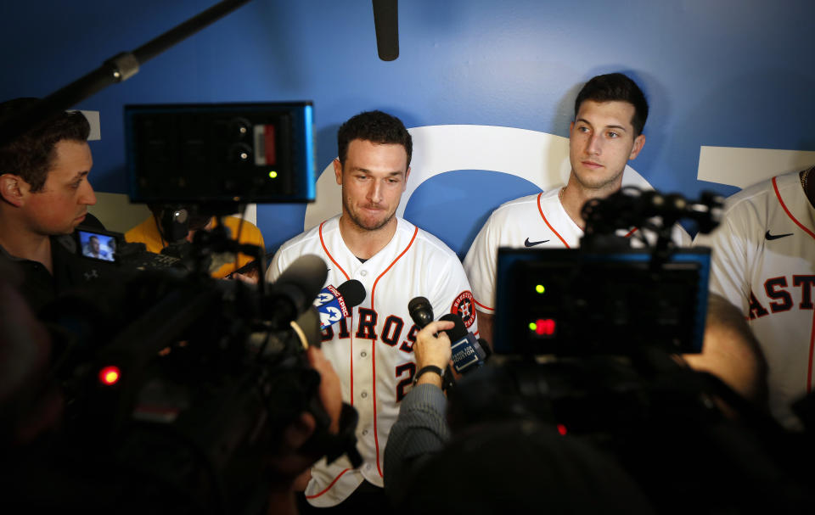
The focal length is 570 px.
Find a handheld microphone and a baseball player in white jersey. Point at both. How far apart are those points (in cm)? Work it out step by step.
Handheld microphone: pixel (464, 346), depth ≈ 101.3 cm
Baseball player in white jersey: pixel (385, 301), depth ≈ 127.3 cm
Offset in the image plane ≈ 16.2 cm
Depth offset = 127.3 − 101.3 = 26.0 cm
Distance = √(offset in the image plane² + depth offset²) = √(16.2² + 26.0²) = 30.6 cm
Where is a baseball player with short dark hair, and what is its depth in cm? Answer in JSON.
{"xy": [564, 205], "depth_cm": 132.0}
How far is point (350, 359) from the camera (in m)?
1.243
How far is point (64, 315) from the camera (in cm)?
56.9
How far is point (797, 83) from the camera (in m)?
1.261
